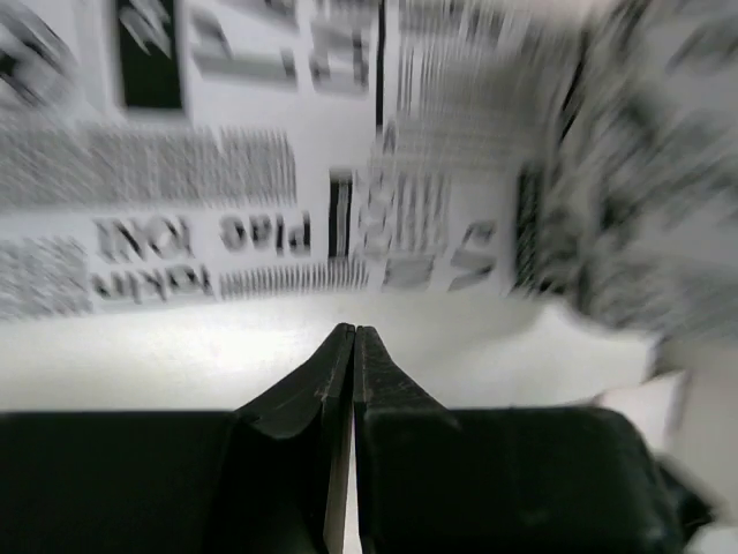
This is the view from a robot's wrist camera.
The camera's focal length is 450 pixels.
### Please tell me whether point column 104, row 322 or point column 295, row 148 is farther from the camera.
That's point column 295, row 148.

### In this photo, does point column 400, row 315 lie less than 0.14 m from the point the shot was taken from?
no

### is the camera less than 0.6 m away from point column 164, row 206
yes

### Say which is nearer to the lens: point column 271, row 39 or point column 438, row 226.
Point column 271, row 39 is nearer the lens.

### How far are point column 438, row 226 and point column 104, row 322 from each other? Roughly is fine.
Just about 0.23 m.

